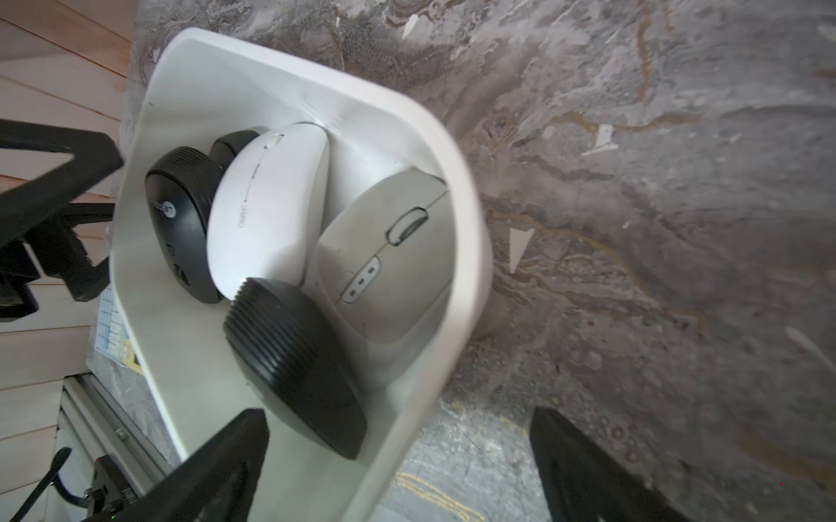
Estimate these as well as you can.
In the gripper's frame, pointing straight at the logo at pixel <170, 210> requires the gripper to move up.
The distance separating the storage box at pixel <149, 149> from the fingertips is 22cm.
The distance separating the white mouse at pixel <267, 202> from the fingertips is 11cm.
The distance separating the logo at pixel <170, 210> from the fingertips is 16cm.
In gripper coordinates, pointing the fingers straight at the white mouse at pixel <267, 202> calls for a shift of 6cm left and 5cm up.
